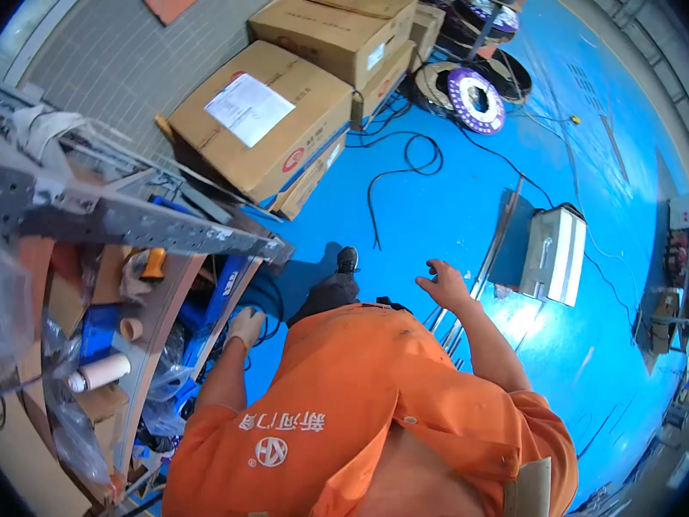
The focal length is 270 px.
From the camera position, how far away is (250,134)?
0.757m

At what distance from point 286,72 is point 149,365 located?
1082 millimetres

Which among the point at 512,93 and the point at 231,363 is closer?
the point at 231,363

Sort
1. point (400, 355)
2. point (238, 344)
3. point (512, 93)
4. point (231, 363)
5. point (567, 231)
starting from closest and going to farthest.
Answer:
1. point (400, 355)
2. point (231, 363)
3. point (238, 344)
4. point (567, 231)
5. point (512, 93)

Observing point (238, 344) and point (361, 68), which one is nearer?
point (238, 344)

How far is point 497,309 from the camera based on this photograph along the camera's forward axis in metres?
1.333

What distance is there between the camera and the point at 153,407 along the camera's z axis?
751mm

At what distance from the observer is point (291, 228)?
4.213ft

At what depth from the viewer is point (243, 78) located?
74.7 cm

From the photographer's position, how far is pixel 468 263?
51.74 inches

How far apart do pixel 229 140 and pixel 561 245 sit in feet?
5.276

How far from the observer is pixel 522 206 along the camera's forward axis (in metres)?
1.307

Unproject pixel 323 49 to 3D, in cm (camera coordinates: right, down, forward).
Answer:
(-7.4, -74.2, 72.3)

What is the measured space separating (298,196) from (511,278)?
49.61 inches

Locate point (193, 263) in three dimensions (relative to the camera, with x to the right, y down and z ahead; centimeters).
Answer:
(-37.1, 1.3, 57.5)

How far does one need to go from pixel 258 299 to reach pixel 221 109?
0.868 metres

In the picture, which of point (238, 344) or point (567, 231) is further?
point (567, 231)

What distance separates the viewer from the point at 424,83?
1.184 m

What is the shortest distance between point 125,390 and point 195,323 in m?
0.385

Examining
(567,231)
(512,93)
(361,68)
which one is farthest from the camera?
(512,93)

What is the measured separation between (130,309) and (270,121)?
0.710m

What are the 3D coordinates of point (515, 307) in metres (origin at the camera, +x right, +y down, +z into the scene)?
(1.030, 0.298, 1.335)

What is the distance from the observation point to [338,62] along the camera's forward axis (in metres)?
0.773
